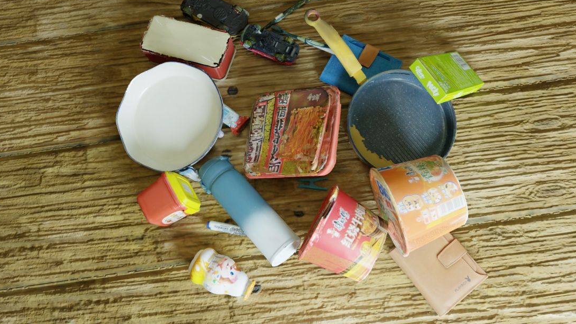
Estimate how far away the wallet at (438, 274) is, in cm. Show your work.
Endpoints: (394, 249), (448, 312)
Actual size ≈ 14.1 cm
Size in pixels = √((448 - 394)² + (312 - 249)²) = 83 px
Focal length ≈ 490 px
Depth = focal length × actual size / size in pixels = 490 × 14.1 / 83 = 83.2 cm
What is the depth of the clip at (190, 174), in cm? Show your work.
Endpoints: (179, 170), (200, 180)
Actual size ≈ 4.3 cm
Size in pixels = √((200 - 179)² + (180 - 170)²) = 23 px
Depth = focal length × actual size / size in pixels = 490 × 4.3 / 23 = 91.6 cm
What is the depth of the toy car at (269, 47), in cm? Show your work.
Endpoints: (241, 33), (297, 56)
Actual size ≈ 12.0 cm
Size in pixels = √((297 - 241)² + (56 - 33)²) = 61 px
Depth = focal length × actual size / size in pixels = 490 × 12.0 / 61 = 96.4 cm
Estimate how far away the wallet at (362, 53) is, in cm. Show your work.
Endpoints: (341, 37), (401, 67)
Actual size ≈ 12.9 cm
Size in pixels = √((401 - 341)² + (67 - 37)²) = 67 px
Depth = focal length × actual size / size in pixels = 490 × 12.9 / 67 = 94.3 cm
